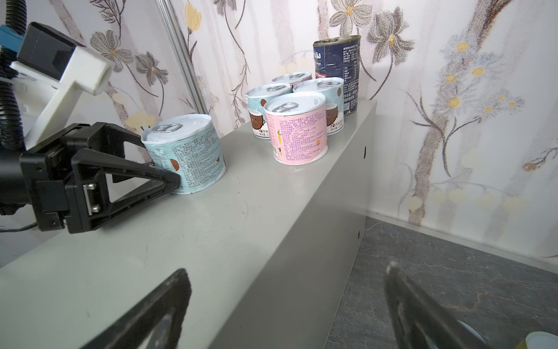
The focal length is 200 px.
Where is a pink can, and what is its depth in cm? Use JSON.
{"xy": [295, 112], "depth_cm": 20.8}
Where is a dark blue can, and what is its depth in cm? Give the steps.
Position in the image: (336, 52)
Opposite edges: (315, 75), (358, 75)
Span in the image = 358 − 315 = 43 px
Real span ≈ 6.7 cm
Distance = focal length × real span / span in the image = 200 × 6.7 / 43 = 31.2 cm
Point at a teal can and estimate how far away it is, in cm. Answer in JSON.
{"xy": [181, 141], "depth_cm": 19.7}
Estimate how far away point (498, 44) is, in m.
0.348
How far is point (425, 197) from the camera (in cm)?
54.1
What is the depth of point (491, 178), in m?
0.444
